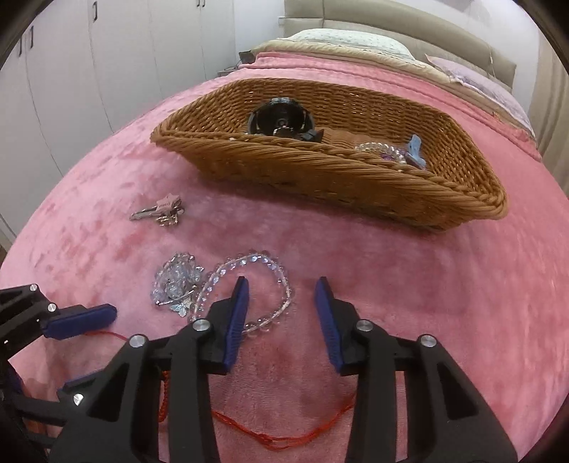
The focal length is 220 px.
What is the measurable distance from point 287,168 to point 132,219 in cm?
14.1

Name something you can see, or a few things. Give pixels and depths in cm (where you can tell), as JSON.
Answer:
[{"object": "clear bead bracelet", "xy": [373, 147]}, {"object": "wicker basket", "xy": [356, 178], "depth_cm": 11.2}, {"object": "light blue clip", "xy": [416, 150], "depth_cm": 18.7}, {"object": "clear bead strand", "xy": [249, 285]}]

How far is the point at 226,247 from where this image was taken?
0.143m

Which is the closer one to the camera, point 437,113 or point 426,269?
point 426,269

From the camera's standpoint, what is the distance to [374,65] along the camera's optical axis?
29.48 inches

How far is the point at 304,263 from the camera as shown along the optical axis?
0.135 meters

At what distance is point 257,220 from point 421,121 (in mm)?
232

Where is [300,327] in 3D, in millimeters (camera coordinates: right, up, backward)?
(9, -51, -110)

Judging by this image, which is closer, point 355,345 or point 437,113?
point 355,345

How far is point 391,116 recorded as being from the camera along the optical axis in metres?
0.218

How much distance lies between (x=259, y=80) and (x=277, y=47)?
0.905 metres

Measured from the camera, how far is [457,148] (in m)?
0.159

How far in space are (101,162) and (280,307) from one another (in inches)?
13.56

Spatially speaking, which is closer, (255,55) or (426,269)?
(426,269)

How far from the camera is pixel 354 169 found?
4.25 inches

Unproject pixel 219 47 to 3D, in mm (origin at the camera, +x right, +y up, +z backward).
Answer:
(-524, 1491, -1253)

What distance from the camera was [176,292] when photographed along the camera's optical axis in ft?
0.380

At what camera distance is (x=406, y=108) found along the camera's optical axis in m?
0.206
